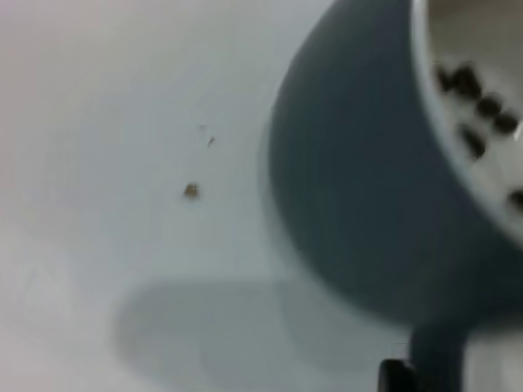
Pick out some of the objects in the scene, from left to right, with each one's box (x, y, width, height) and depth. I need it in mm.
1. small brown crumb: [184, 183, 15, 17]; 170 mm
2. dark coffee bean: [458, 124, 29, 35]; 195 mm
3. dark coffee bean: [476, 95, 27, 23]; 198 mm
4. dark coffee bean: [494, 111, 27, 24]; 199 mm

